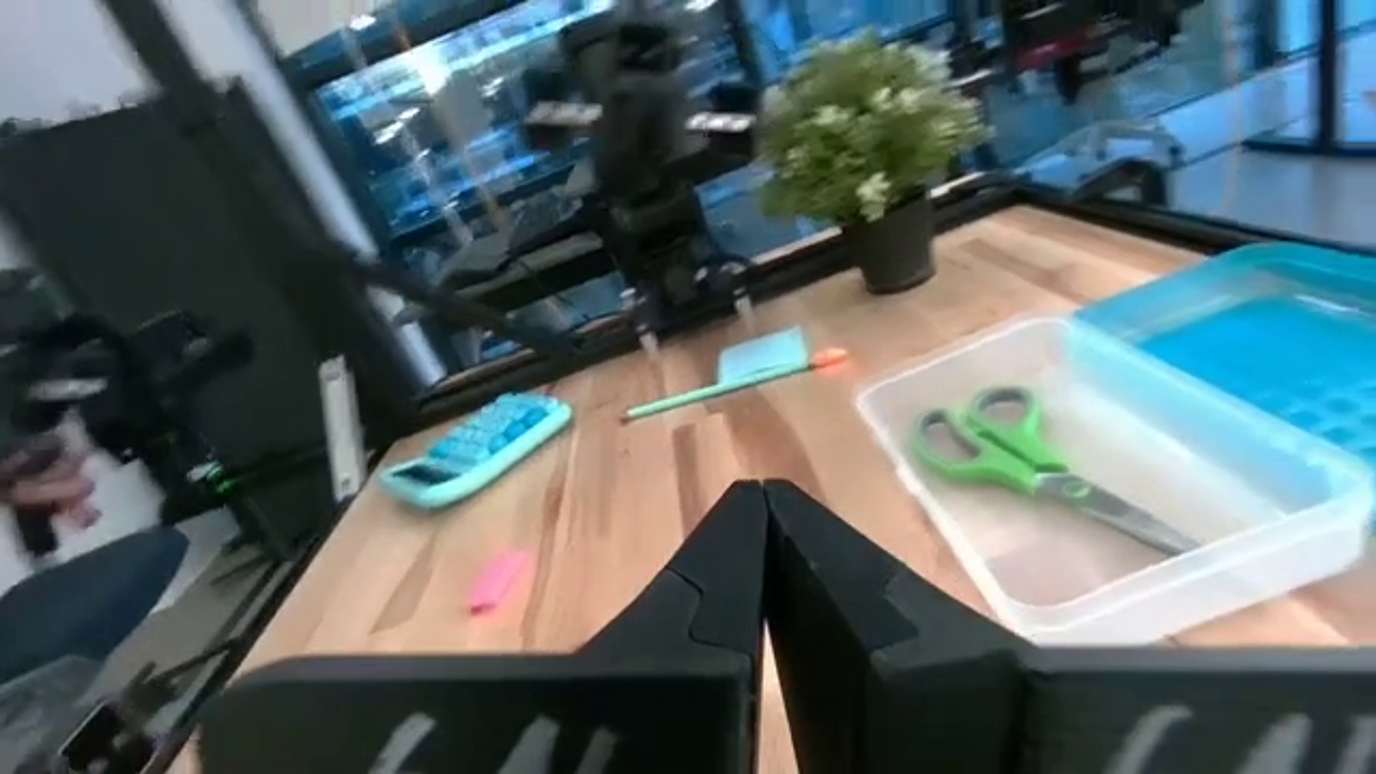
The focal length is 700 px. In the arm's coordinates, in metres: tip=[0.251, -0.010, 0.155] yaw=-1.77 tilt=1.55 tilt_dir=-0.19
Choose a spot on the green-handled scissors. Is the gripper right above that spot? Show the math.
Green-handled scissors: at (1011, 456)
Going straight down, the gripper lands: below the image
Error right in the image ≈ 0.104 m
Error up in the image ≈ 0.228 m
Image right, in the arm's axes = (cos(yaw), sin(yaw)) = (cos(-1.77), sin(-1.77)) = (-0.198, -0.980)
Image up, in the arm's axes = (-sin(yaw), cos(yaw)) = (0.980, -0.198)
Move = error right * image right + error up * image up = 0.104 * (-0.198, -0.980) + 0.228 * (0.980, -0.198) = (0.203, -0.147) m
Target = tip + move = (0.251, -0.010) + (0.203, -0.147) = (0.454, -0.157) m
Length of the move = sqrt(0.203^2 + (-0.147)^2) = 0.251 m
Lined up (within 0.02 m)? 0.251 >= 0.02, so no
